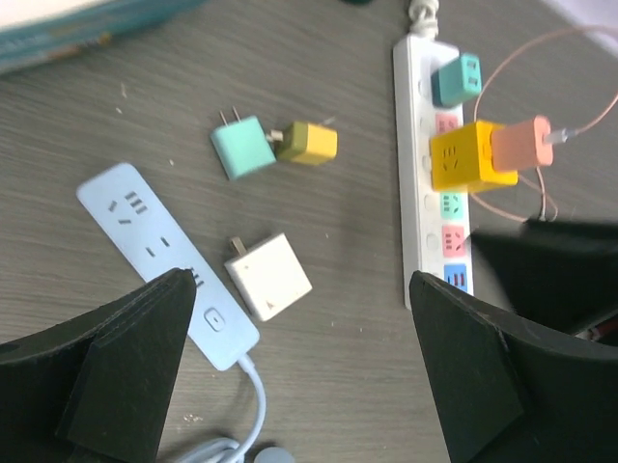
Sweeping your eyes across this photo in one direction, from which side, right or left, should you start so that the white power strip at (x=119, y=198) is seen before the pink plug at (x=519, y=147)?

left

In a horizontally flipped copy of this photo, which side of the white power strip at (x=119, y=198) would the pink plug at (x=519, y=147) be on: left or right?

left

